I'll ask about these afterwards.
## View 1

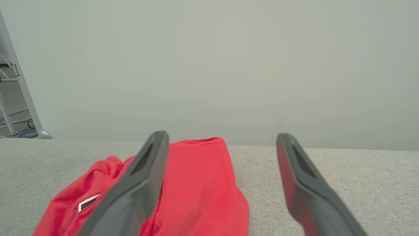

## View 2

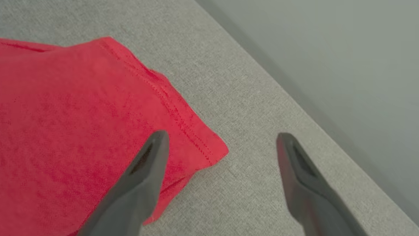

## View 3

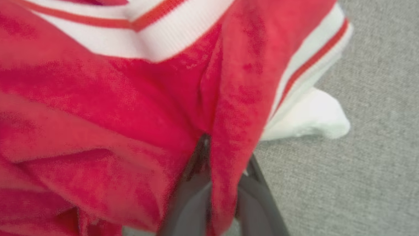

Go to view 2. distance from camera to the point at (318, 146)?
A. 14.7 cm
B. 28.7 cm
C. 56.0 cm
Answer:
B
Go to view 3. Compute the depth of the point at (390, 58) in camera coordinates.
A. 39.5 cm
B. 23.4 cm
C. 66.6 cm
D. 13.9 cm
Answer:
D
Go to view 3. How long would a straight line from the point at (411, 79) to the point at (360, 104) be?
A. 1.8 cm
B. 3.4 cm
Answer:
B
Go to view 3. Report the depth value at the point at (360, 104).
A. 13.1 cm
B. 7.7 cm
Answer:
A
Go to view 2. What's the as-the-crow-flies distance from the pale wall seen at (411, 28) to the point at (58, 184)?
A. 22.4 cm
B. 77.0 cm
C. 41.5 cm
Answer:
C
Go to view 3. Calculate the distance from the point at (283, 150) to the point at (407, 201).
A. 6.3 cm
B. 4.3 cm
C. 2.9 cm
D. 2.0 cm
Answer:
A
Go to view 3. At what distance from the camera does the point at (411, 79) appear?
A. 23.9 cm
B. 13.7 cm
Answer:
B
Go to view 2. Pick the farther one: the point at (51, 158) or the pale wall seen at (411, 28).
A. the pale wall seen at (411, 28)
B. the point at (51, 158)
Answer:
A
